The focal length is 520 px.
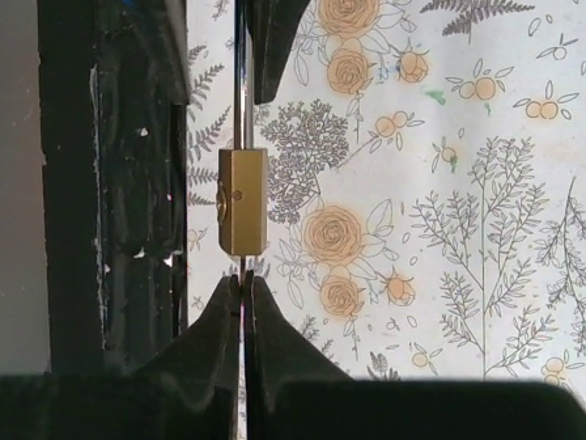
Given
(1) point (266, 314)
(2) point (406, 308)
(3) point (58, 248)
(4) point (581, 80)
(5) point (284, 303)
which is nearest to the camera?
(1) point (266, 314)

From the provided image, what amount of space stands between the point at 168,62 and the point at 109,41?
11.32 inches

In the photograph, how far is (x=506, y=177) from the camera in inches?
12.37

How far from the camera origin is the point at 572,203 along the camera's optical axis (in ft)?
1.01

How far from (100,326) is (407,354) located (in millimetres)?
239

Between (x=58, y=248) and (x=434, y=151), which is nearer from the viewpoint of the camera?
(x=434, y=151)

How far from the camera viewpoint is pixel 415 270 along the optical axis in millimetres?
334

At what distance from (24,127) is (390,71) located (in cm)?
29.4

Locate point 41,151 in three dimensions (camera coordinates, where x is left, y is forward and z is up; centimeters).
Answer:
(20.6, 40.3, 5.6)

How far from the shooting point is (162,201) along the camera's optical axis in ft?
1.25

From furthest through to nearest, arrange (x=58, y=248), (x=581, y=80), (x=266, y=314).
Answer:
(x=58, y=248)
(x=581, y=80)
(x=266, y=314)

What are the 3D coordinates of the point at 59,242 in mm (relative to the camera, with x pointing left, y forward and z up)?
(192, 407, -19)

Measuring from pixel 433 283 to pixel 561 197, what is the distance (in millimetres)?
88

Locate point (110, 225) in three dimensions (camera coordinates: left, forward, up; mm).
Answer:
(144, 394, -5)

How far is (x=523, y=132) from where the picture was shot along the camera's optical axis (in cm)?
30.9

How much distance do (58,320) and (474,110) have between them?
0.35m

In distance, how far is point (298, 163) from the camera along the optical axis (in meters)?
0.35

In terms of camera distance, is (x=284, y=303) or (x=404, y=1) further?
(x=284, y=303)

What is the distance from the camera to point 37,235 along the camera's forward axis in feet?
1.36

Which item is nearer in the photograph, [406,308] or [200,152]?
[406,308]

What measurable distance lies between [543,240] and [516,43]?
0.12 metres

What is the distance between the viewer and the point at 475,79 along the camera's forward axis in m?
0.31

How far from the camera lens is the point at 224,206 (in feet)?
0.42
